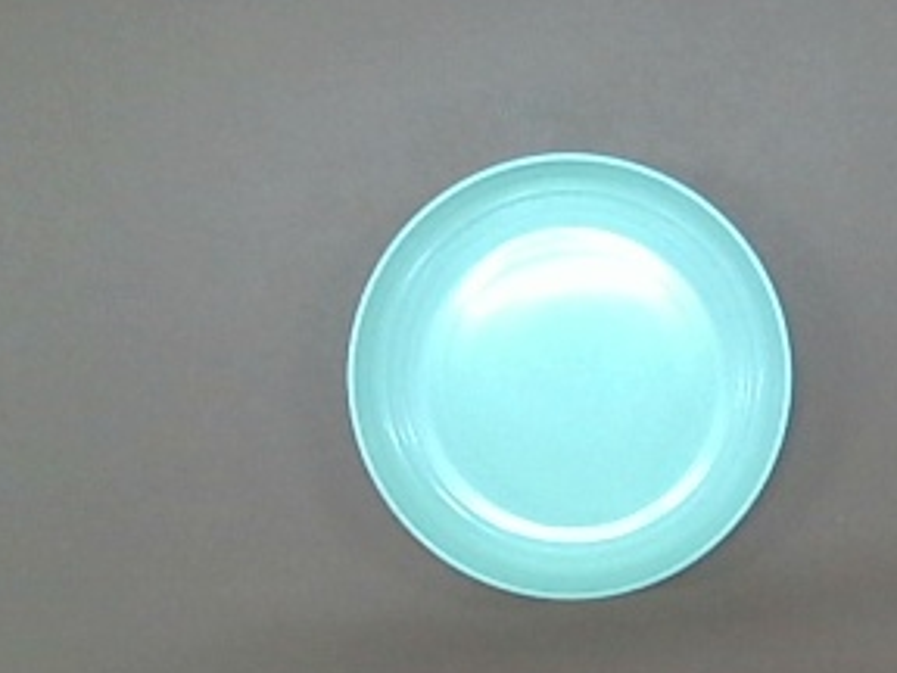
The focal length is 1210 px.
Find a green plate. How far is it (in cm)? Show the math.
Location: (571, 338)
Edges: (569, 154), (569, 596)
Size in pixels = 596 - 154 = 442 px
Actual size: about 19.7 cm
Distance = focal length * actual size / size in pixels = 1210 * 19.7 / 442 = 53.9 cm
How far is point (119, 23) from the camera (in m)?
0.545
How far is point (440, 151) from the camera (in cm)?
54.9
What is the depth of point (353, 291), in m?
0.557
